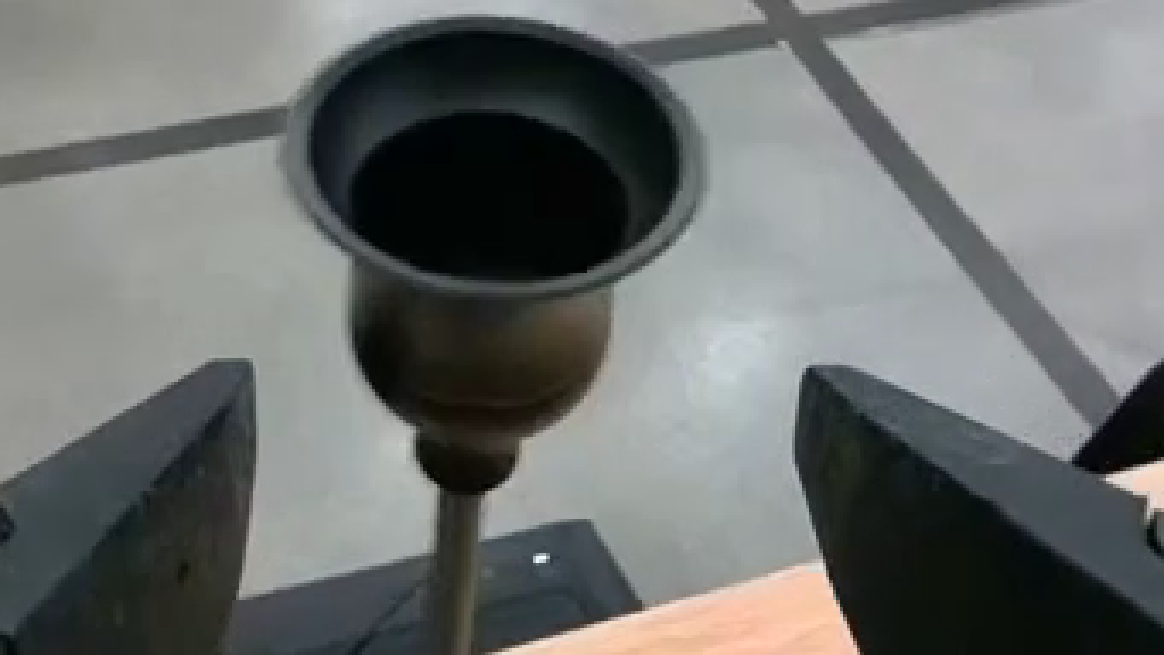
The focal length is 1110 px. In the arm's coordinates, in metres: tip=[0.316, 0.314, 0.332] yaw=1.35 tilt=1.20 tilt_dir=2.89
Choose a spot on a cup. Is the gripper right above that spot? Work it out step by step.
Cup: at (493, 189)
Going straight down, the gripper lands at: (532, 433)
Offset right in the image ~ -0.006 m
Offset up in the image ~ 0.007 m
Image right, in the arm's axes = (cos(yaw), sin(yaw)) = (cos(1.35), sin(1.35)) = (0.219, 0.976)
Image up, in the arm's axes = (-sin(yaw), cos(yaw)) = (-0.976, 0.219)
Move = offset right * image right + offset up * image up = -0.006 * (0.219, 0.976) + 0.007 * (-0.976, 0.219) = (-0.008, -0.004) m
Target = tip + move = (0.316, 0.314) + (-0.008, -0.004) = (0.308, 0.310) m
Distance to move = sqrt((-0.008)**2 + (-0.004)**2) = 0.009 m
Lined up (within 0.02 m)? 0.009 < 0.02, so yes
